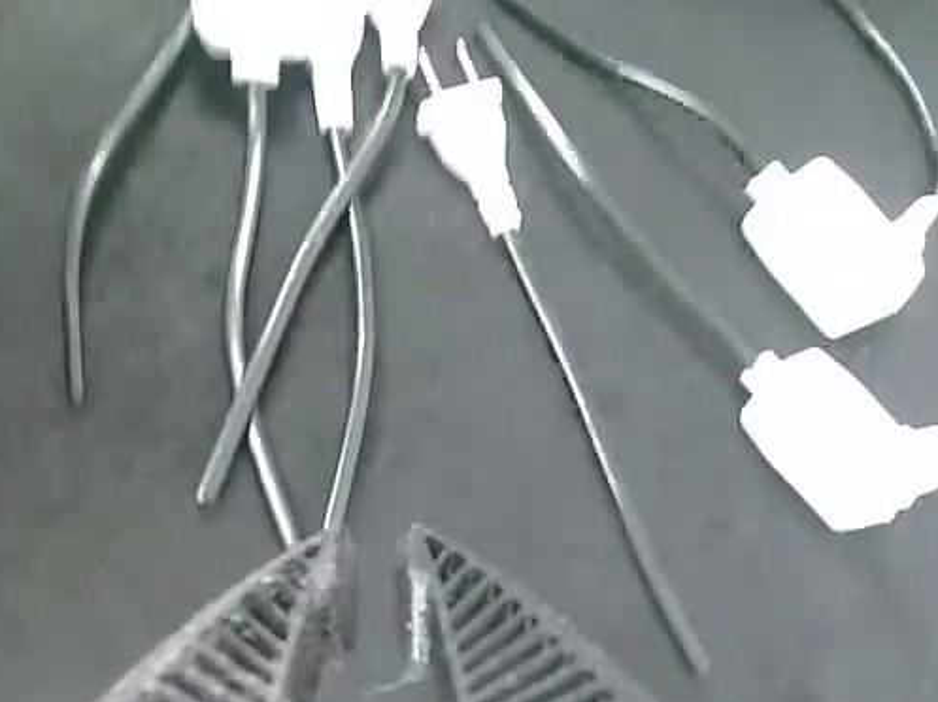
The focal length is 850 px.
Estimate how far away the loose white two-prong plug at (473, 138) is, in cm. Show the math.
True size ≈ 2.2 cm
Opposite edges: (429, 145), (506, 133)
Apparent size = √((506 - 429)² + (145 - 133)²) = 78 px
Distance = focal length · true size / apparent size = 850 · 2.2 / 78 = 24.0 cm
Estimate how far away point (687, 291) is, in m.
0.257
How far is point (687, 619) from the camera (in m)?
0.230
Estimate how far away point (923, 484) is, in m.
0.245
